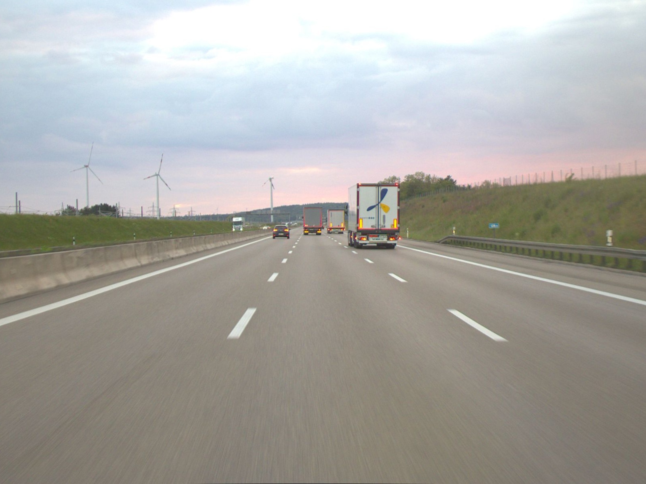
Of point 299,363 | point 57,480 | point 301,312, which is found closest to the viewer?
point 57,480

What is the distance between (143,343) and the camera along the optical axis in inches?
684

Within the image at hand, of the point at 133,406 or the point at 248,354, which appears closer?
the point at 133,406

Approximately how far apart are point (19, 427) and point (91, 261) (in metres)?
25.7

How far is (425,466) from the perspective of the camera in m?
8.62

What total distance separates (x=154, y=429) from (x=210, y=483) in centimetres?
215

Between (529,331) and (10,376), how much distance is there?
27.3ft

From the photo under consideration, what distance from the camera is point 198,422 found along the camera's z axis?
10.4 meters

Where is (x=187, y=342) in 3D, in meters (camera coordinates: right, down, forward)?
(-1.71, 1.26, 17.44)

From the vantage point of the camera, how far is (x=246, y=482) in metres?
8.12

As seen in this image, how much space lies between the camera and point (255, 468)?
852 centimetres

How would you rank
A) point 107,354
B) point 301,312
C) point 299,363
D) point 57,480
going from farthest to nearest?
point 301,312 > point 107,354 > point 299,363 > point 57,480

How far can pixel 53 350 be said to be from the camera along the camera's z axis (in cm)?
1644

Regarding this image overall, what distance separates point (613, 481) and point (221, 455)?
2524mm

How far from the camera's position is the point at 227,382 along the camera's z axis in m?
13.2

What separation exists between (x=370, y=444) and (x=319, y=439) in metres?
0.44

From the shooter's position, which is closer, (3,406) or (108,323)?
(3,406)

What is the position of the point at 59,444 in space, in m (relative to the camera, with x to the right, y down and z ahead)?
(-1.80, 1.37, 9.39)

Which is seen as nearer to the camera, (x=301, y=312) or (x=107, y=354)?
(x=107, y=354)

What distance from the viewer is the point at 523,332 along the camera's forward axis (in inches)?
768

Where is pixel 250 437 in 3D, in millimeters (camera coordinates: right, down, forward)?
(-508, 1365, 9724)

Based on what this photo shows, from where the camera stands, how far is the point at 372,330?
19355 millimetres

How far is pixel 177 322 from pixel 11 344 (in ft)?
13.2
